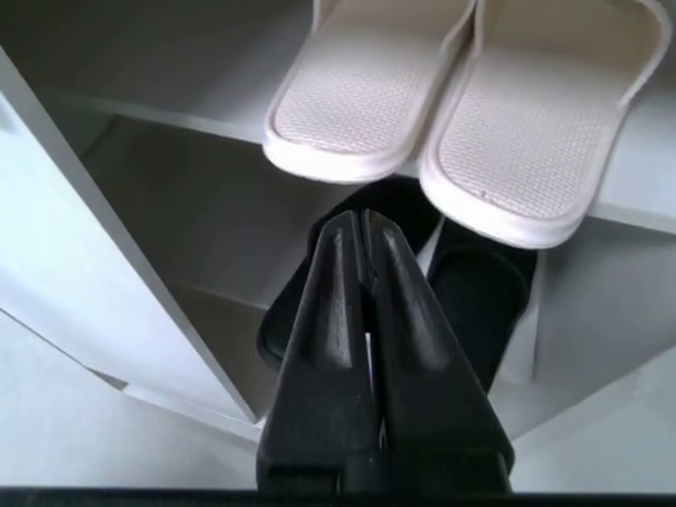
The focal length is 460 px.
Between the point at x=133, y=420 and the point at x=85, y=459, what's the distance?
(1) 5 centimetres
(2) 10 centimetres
2
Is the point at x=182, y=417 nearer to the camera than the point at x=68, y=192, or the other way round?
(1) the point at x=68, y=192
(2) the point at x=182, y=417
1
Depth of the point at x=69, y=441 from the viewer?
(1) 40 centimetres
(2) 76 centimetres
2
